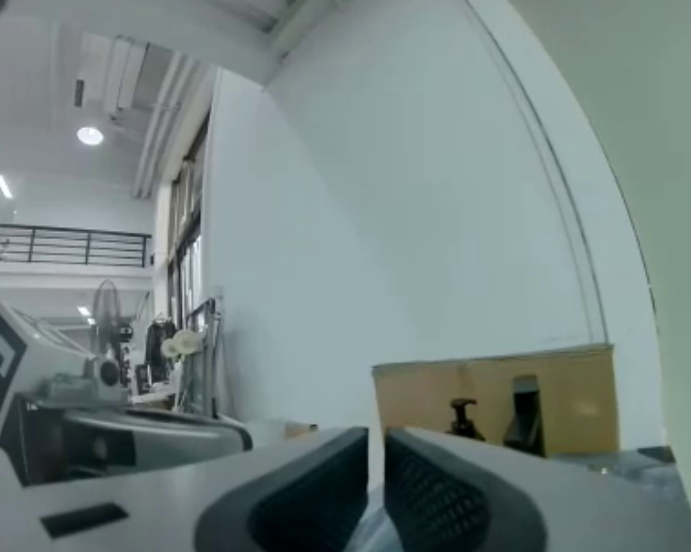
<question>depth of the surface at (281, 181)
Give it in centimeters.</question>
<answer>Around 127.0 cm.</answer>
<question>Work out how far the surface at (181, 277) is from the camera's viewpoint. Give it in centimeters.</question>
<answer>Around 404.2 cm.</answer>
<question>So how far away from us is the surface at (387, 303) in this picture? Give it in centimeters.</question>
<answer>Around 77.4 cm.</answer>
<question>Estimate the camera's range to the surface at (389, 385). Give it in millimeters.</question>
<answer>Around 727 mm.</answer>
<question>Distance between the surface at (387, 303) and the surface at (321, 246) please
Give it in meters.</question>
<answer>Around 0.365 m.</answer>
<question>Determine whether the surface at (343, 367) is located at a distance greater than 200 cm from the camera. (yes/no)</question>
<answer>No.</answer>
